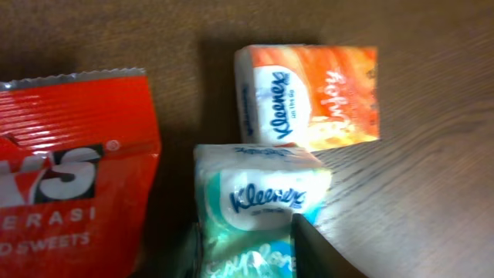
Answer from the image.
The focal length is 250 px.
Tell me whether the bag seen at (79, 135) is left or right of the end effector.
left

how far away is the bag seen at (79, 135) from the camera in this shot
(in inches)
3.1

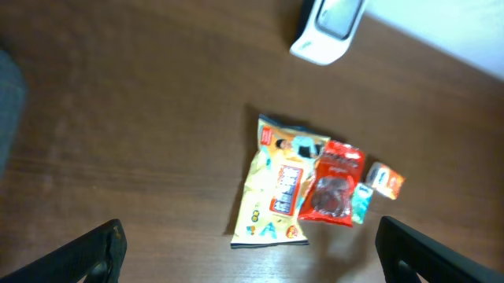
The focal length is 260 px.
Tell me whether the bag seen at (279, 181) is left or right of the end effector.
right

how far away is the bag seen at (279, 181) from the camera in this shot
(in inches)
17.0

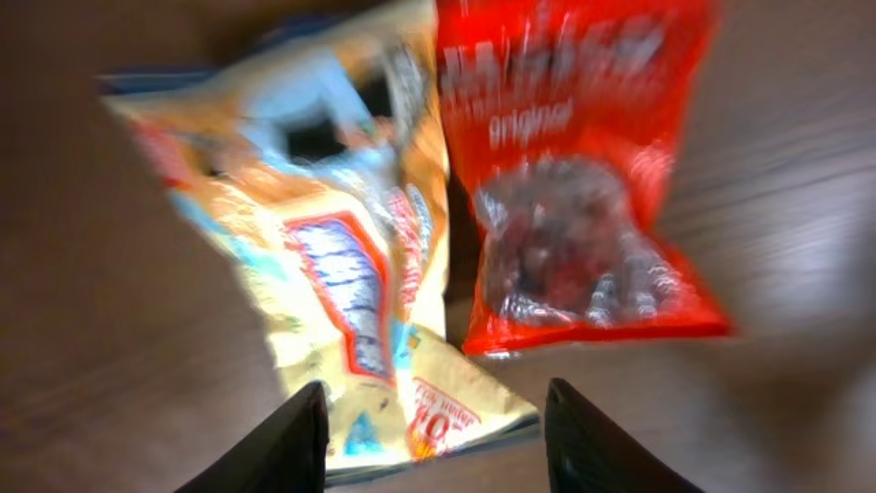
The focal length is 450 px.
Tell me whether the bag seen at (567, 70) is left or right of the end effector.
right

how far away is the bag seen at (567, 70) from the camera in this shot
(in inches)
6.7

